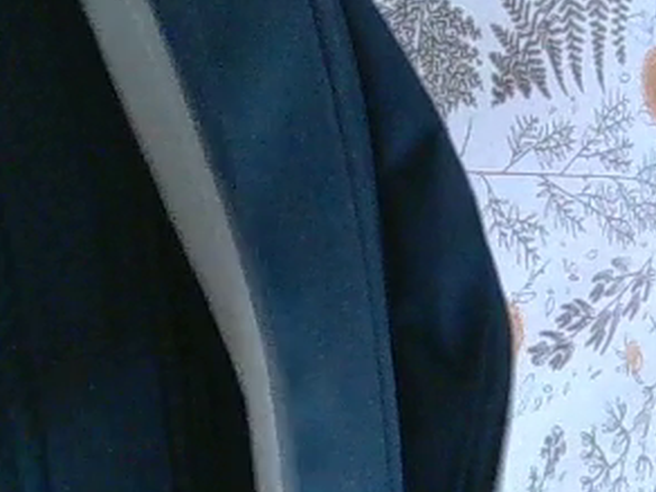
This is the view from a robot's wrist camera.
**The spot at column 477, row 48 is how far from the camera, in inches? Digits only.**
13.4

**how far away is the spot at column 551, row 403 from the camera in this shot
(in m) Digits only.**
0.378

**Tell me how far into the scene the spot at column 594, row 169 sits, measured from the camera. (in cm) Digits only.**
39.5

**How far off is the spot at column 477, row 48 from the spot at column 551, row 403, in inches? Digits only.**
6.2

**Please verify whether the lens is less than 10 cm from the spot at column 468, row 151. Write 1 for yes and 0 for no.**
0

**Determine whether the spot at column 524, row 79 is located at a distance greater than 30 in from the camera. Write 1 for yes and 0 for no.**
0

